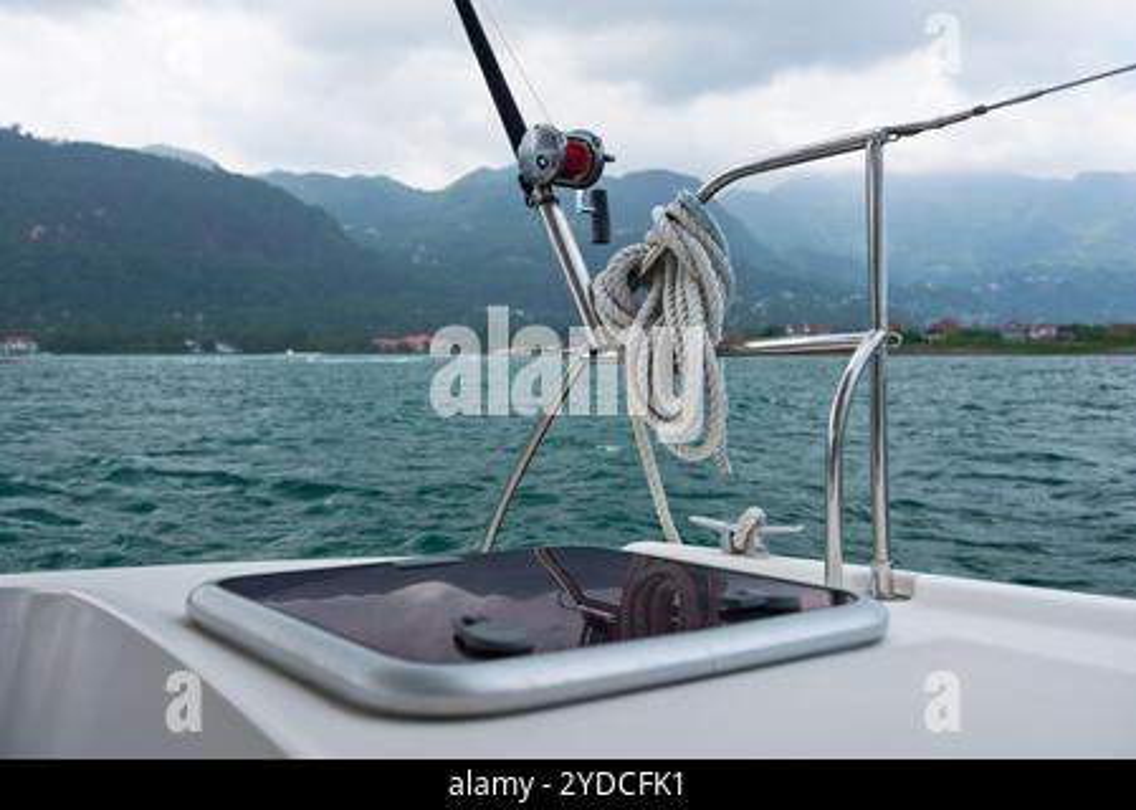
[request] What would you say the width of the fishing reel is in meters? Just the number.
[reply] 0.12
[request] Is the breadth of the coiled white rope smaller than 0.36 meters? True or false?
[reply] True.
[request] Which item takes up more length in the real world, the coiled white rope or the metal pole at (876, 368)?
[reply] metal pole
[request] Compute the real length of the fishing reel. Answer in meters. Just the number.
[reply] 0.19
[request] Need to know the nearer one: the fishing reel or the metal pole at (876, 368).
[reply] metal pole
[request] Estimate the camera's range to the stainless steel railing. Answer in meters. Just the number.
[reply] 2.04
